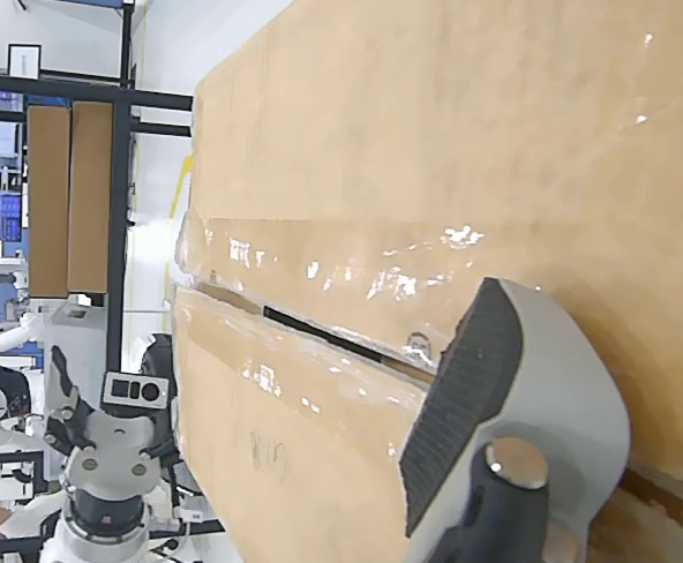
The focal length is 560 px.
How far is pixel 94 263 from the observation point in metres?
0.785

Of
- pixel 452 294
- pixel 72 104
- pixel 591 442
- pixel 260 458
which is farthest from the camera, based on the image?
pixel 72 104

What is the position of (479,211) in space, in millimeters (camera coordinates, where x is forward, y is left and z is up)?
(124, -28, 14)

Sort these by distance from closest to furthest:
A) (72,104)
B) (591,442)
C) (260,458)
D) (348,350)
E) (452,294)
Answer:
(591,442) < (452,294) < (348,350) < (260,458) < (72,104)

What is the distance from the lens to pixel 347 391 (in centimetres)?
17.4

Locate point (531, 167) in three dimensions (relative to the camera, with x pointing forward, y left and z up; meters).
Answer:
(0.112, -0.035, 0.021)

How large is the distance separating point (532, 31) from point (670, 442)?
74 mm

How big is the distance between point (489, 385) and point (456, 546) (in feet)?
0.087

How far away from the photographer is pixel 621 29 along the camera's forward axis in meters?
0.097

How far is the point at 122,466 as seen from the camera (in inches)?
16.61

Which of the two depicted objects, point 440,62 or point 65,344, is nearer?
point 440,62

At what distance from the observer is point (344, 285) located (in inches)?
6.70

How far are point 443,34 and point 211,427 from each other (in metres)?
0.221

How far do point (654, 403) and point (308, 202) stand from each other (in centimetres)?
11.7

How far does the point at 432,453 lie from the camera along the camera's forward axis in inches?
3.80

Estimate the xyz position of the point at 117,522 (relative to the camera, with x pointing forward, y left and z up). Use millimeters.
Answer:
(435, 178, -197)

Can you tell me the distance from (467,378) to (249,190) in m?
0.155

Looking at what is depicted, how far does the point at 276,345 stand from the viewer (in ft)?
0.713

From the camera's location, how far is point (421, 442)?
0.332 feet

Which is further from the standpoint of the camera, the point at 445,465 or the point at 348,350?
the point at 348,350

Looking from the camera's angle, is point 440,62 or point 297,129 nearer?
point 440,62

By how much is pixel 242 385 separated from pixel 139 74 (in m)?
3.303

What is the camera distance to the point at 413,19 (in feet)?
0.454
